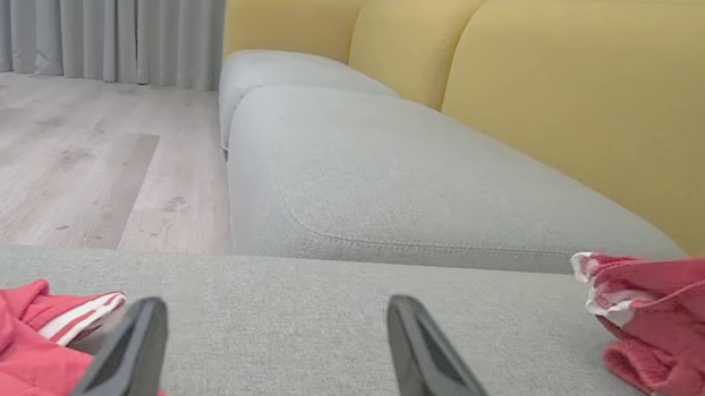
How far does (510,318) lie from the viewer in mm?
389

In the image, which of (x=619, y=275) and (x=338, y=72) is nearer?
(x=619, y=275)

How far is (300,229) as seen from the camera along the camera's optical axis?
65.0 centimetres

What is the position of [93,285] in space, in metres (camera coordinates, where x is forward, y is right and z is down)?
(0.351, -0.174, 0.058)

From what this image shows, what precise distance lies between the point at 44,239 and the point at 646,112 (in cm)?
120.7

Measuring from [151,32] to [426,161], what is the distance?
301.4cm

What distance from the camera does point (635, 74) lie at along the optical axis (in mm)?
992

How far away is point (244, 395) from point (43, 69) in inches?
144.74

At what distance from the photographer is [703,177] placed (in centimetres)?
82.9

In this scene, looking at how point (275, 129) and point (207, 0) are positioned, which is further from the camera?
point (207, 0)

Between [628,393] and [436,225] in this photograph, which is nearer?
[628,393]

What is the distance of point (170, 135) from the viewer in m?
2.315

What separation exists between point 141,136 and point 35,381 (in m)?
2.169

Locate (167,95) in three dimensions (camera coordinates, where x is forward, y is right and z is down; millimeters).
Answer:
(3179, -1065, -594)

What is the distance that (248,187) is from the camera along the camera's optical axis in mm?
925

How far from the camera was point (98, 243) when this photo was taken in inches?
48.16

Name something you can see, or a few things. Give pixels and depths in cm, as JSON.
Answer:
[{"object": "garment", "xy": [696, 341], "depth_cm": 30.5}]

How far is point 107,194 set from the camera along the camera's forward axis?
61.03 inches
